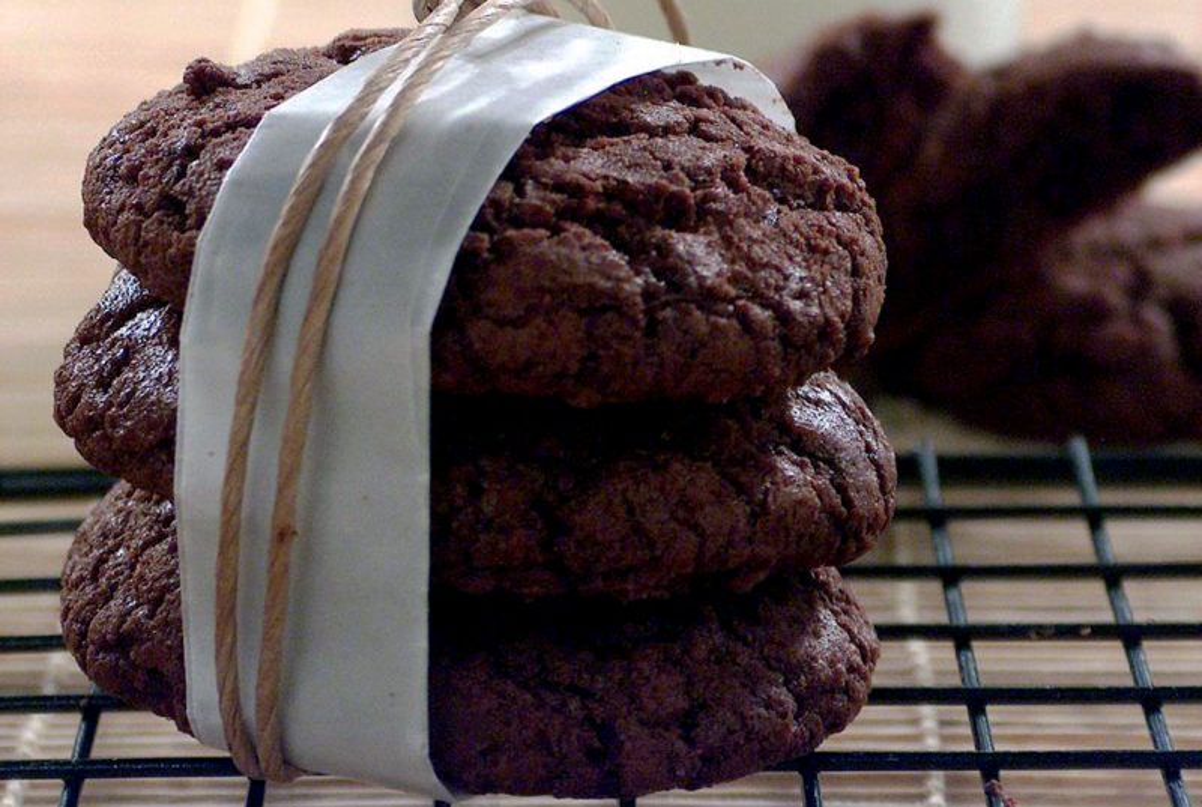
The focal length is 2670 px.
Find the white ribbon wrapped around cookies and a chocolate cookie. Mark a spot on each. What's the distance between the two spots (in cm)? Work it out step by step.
White ribbon wrapped around cookies: pixel (362, 385), depth ≈ 22.8 cm
Chocolate cookie: pixel (553, 471), depth ≈ 23.6 cm
Gap in the image plane ≈ 1.8 cm
Depth gap = 23.6 - 22.8 = 0.8 cm
Distance = sqrt(gap in the image plane^2 + depth gap^2) = sqrt(1.8^2 + 0.8^2) = 2.0 cm
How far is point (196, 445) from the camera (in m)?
0.23
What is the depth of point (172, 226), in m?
0.24
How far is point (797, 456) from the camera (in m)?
0.25
